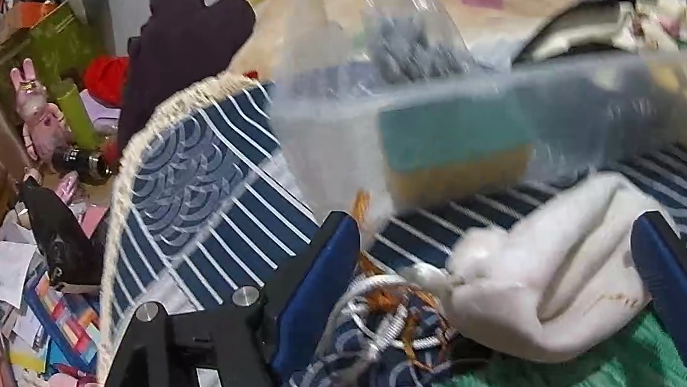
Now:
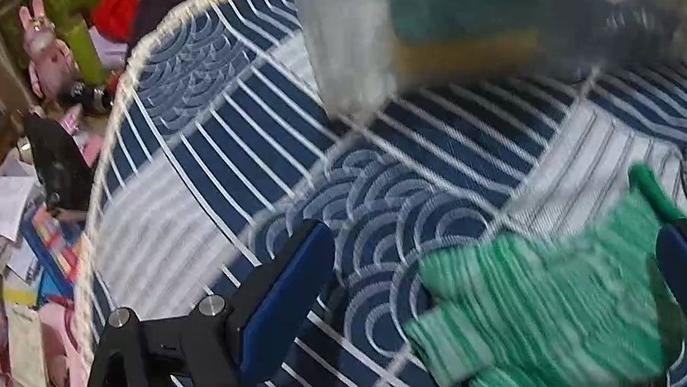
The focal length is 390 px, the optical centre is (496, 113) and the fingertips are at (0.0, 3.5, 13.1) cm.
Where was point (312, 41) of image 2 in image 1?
[304, 179]
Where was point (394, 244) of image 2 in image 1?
[407, 369]
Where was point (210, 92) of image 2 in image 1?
[206, 208]
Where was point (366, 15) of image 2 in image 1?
[358, 150]
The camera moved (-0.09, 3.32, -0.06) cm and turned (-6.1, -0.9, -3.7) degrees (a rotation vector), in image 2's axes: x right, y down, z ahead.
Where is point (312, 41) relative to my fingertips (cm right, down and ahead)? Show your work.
In image 1: (304, 179)
Lens distortion: too large to triangulate
Depth by eye ≈ 13.3 cm
Right of the camera ≈ -6.9 cm
Down from the camera ≈ -2.7 cm
From the fingertips = (right, down, depth) - fingertips = (-6.9, -2.7, 13.3) - (0.0, 3.5, 13.1) = (-6.9, -6.2, 0.2) cm
Would closing now pinch that exact spot? no
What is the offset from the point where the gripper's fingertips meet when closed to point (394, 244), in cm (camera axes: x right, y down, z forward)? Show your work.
In image 1: (407, 369)
Lens distortion: too large to triangulate
Depth by eye ≈ 13.3 cm
Right of the camera ≈ -3.7 cm
Down from the camera ≈ 4.8 cm
From the fingertips = (right, down, depth) - fingertips = (-3.7, 4.8, 13.3) - (0.0, 3.5, 13.1) = (-3.7, 1.3, 0.2) cm
Would closing now pinch that exact spot? maybe
